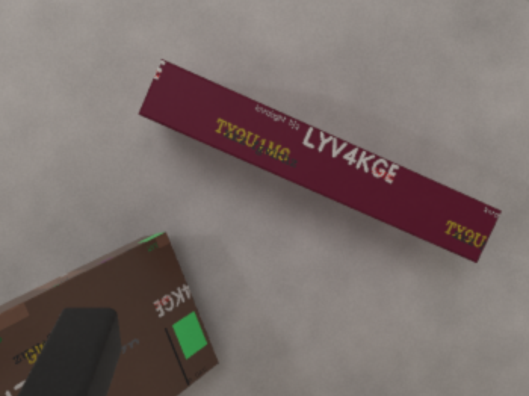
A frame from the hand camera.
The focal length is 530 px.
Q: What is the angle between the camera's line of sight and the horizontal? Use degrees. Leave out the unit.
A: 83
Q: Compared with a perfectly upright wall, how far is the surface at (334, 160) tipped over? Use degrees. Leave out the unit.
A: 90
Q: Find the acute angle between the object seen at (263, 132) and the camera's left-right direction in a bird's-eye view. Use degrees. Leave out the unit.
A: 24
